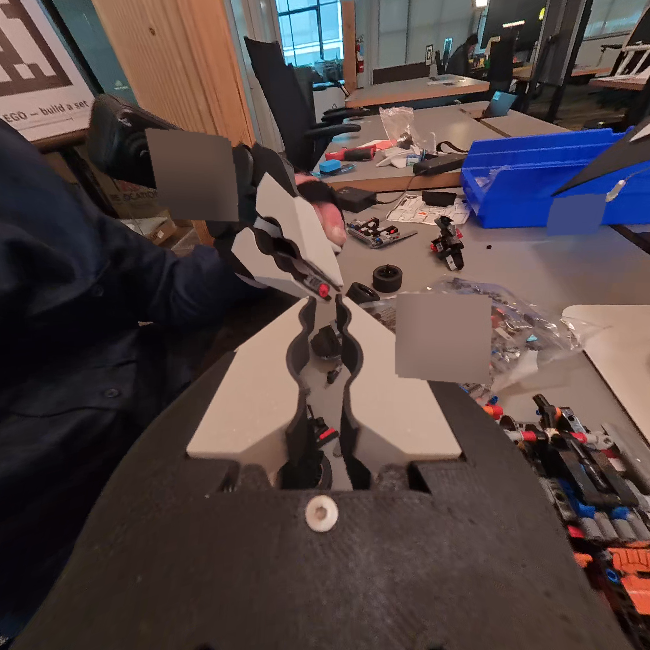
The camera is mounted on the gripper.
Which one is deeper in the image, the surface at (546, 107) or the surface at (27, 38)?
The surface at (546, 107).
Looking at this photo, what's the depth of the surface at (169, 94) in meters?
Approx. 0.545 meters.
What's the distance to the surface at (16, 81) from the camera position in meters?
Approx. 0.504 meters.
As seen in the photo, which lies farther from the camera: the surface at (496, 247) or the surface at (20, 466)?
The surface at (496, 247).
